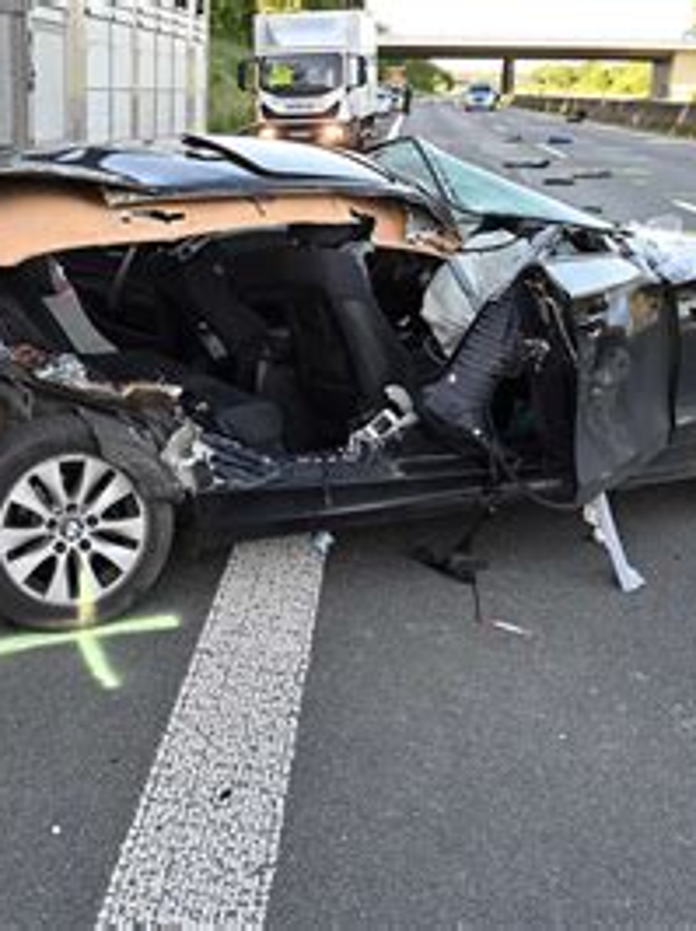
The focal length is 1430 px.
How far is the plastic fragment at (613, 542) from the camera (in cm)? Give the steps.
Edges: (591, 499), (632, 592)
Real size: about 34.8 cm
Size in the image = sqrt((632 - 591)^2 + (592 - 499)^2) = 102 px
Depth = focal length * real size / size in the image = 1430 * 34.8 / 102 = 487.9 cm
